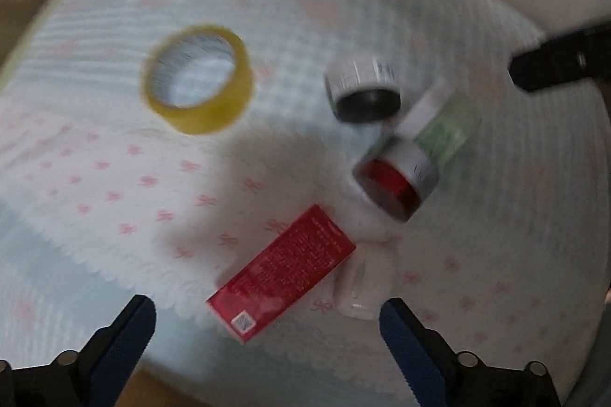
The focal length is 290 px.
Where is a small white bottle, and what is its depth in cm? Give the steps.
Position in the image: (364, 282)
Endpoints: (358, 319), (372, 241)
Size in the image = sqrt((372 - 358)^2 + (319 - 241)^2) = 79 px
Real size: about 5.4 cm
Depth = focal length * real size / size in the image = 290 * 5.4 / 79 = 19.8 cm
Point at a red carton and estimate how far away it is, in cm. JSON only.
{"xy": [282, 274], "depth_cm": 16.2}
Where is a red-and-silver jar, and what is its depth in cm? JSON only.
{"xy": [397, 173], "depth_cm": 15.5}
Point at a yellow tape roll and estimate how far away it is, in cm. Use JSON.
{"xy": [199, 80], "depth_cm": 21.8}
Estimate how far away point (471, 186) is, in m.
0.18
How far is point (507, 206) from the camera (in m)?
0.17
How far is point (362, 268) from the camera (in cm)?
18.6
